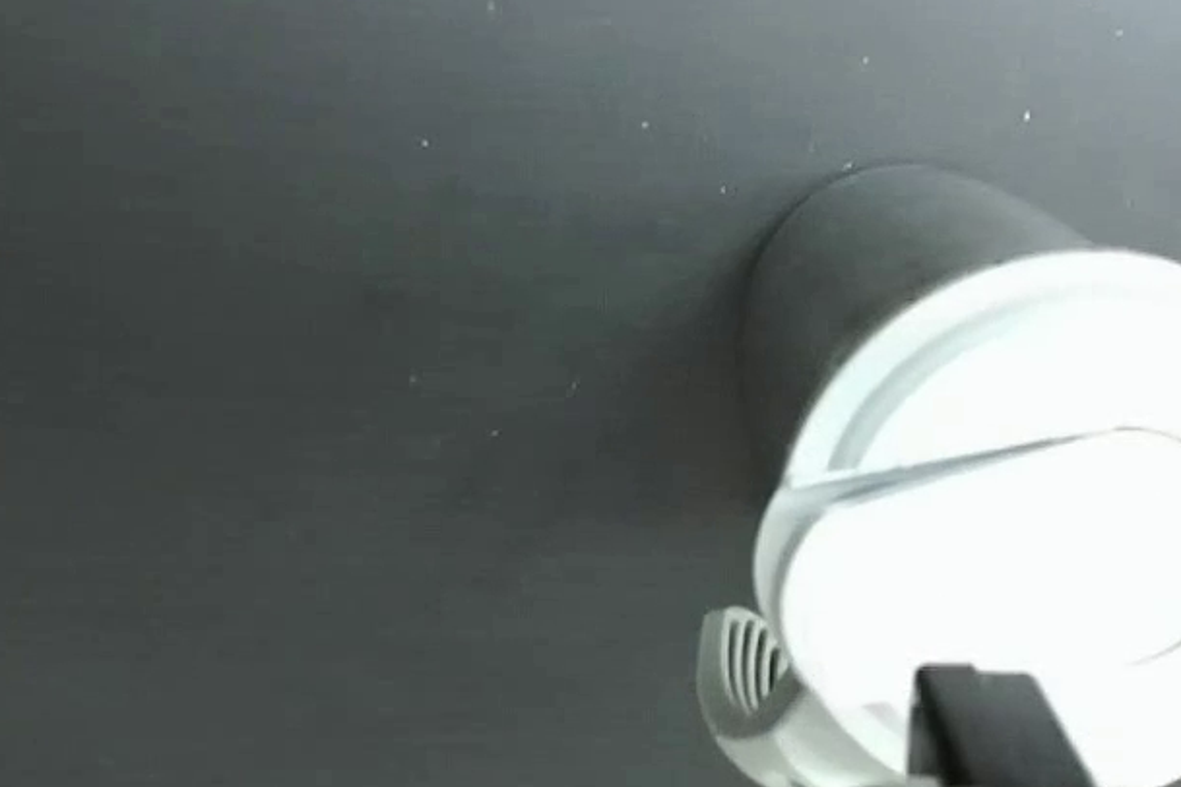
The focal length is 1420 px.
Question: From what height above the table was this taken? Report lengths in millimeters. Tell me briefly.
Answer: The camera is at 442 mm.

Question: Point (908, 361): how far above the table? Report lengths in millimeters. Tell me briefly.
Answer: Its height is 237 mm.

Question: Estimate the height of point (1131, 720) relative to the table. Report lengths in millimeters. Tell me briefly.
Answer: It's 242 mm up.

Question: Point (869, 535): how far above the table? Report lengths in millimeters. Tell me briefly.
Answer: Its height is 247 mm.

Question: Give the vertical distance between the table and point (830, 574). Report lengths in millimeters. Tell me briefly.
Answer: Its height is 248 mm.

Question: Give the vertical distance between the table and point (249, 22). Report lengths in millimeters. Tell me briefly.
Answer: Its height is 0 mm.

